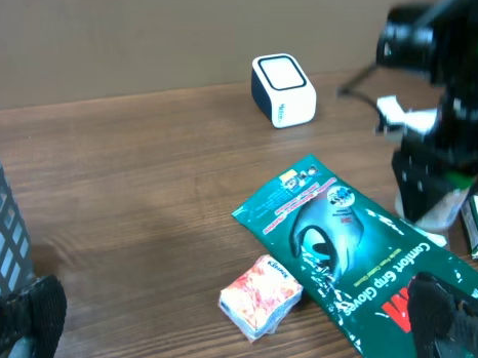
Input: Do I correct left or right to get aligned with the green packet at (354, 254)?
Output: Right.
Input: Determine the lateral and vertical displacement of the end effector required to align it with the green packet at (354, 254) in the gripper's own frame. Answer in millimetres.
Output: Right 125 mm, down 161 mm.
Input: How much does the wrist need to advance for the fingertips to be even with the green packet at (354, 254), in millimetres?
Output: 210 mm.
